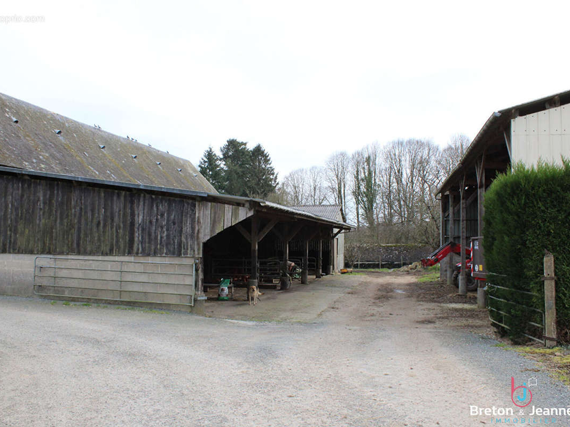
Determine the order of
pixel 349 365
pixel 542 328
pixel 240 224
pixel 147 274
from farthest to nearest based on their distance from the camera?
pixel 240 224, pixel 147 274, pixel 542 328, pixel 349 365

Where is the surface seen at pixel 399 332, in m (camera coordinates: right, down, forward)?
(2.04, 2.13, 8.21)

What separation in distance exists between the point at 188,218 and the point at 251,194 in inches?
1406

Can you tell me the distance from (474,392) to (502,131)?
684cm

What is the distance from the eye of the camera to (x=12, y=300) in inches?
427

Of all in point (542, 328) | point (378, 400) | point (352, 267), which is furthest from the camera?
point (352, 267)

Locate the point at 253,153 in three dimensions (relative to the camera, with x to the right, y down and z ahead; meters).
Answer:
(-3.37, -6.42, 48.61)

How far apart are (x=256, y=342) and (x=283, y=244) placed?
943cm

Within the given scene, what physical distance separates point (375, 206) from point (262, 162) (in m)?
13.2

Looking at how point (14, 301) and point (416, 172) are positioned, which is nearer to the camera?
point (14, 301)

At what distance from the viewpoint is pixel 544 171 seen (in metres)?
6.59

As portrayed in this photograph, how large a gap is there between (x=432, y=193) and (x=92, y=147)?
23.8m

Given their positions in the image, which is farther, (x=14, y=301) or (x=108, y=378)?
(x=14, y=301)

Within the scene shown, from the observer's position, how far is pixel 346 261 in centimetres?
3270

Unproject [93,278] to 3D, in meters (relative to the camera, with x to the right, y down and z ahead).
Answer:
(-4.60, 1.56, 10.83)

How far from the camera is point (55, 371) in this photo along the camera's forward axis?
16.3 feet

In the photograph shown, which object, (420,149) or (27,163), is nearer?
(27,163)

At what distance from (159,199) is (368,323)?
5384 mm

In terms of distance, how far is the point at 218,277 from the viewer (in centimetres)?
1678

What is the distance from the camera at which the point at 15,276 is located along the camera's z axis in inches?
453

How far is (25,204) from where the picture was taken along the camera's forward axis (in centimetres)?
1146

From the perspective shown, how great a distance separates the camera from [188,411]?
3853 mm

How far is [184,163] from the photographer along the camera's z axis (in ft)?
105
